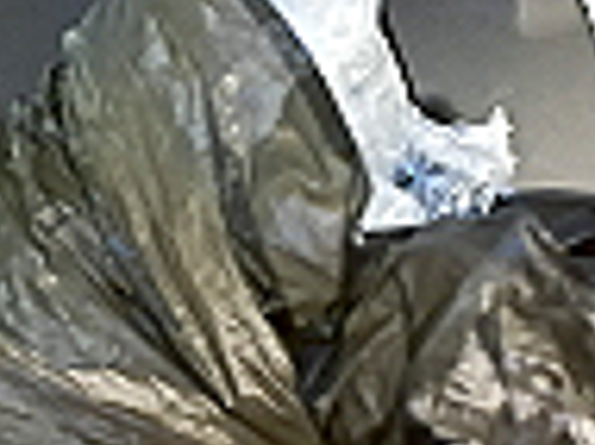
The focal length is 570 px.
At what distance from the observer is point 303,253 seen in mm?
130

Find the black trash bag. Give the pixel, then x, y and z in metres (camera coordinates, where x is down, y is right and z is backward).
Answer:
[178,247], at (0.006, -0.027, -0.127)

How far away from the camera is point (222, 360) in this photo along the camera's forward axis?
0.121 m

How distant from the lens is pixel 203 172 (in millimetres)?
131

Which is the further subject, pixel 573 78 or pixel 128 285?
pixel 573 78

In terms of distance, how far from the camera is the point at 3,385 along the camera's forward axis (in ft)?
0.405

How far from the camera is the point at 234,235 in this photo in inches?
5.07

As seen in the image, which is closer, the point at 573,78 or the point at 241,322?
the point at 241,322

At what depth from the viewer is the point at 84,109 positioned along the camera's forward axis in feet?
0.471

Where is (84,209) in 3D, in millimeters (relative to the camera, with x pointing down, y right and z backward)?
(-3, -52, -136)

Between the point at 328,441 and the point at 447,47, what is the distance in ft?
1.586

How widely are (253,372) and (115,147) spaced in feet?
0.208

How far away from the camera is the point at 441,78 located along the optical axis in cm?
52.7

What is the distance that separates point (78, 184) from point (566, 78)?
553mm

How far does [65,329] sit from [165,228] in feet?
0.104

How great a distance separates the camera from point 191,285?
4.94 inches

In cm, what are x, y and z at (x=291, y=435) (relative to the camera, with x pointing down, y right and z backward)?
(4.5, -0.1, -11.9)
